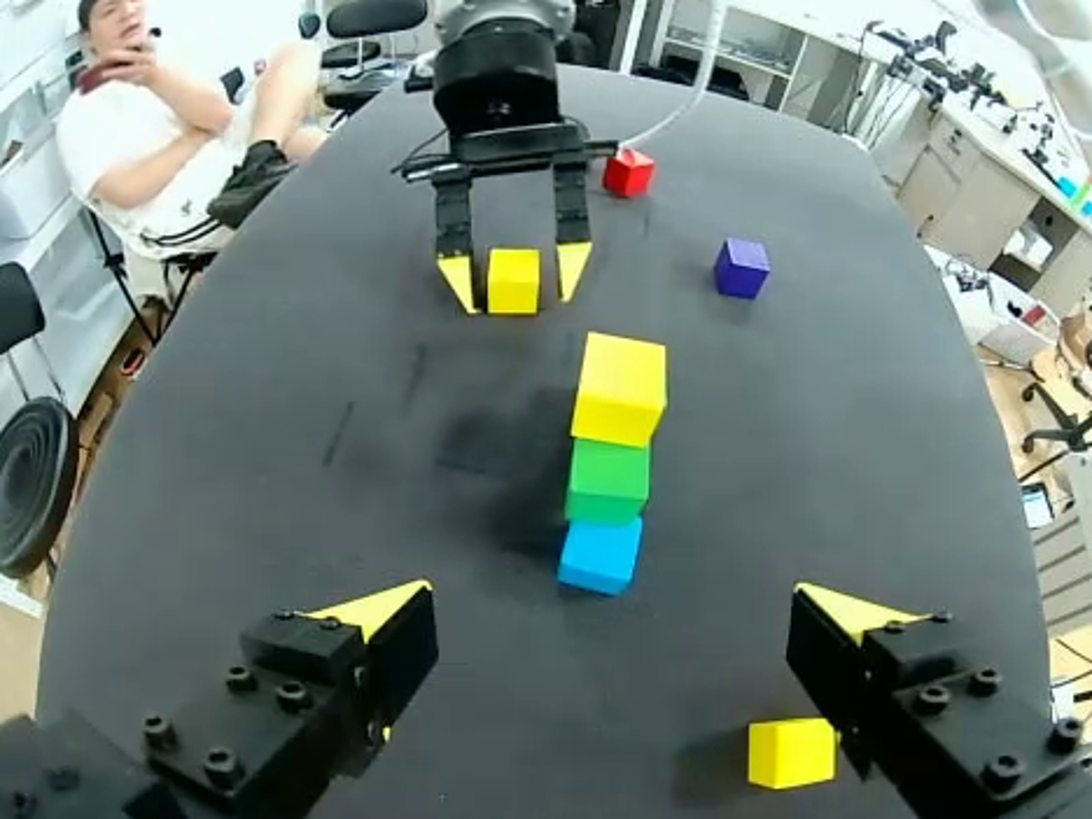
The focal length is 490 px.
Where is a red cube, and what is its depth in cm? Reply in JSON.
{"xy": [626, 173], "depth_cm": 37.9}
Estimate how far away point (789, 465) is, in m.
0.278
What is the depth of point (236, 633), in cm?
16.9
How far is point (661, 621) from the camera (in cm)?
21.7
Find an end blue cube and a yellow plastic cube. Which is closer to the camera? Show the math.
End blue cube: at (600, 554), depth ~ 20.0 cm
Yellow plastic cube: at (512, 267), depth ~ 28.5 cm
Comparison: 20.0 < 28.5
Answer: end blue cube
